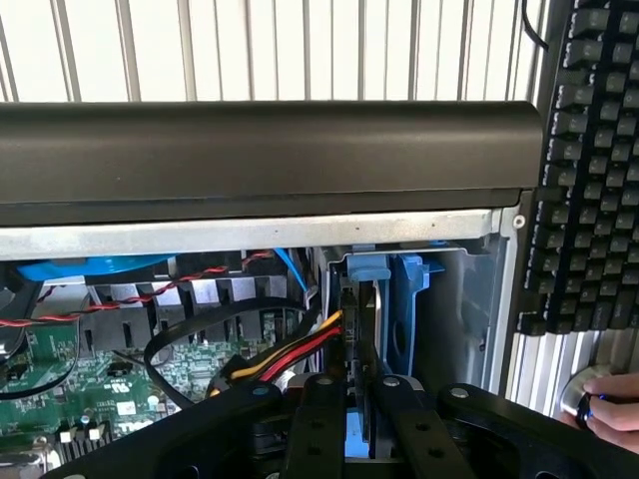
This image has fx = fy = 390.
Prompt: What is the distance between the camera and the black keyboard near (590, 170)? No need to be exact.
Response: 29 centimetres

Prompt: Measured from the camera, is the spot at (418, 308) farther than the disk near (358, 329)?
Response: yes

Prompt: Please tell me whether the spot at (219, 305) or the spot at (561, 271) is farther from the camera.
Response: the spot at (561, 271)

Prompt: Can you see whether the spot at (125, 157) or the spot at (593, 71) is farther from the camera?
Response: the spot at (593, 71)

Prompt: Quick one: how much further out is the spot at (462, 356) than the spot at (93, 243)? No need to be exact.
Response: 7 centimetres

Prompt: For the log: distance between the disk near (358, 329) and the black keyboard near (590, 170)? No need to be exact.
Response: 24 centimetres

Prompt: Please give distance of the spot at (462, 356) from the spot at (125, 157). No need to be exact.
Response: 18 centimetres

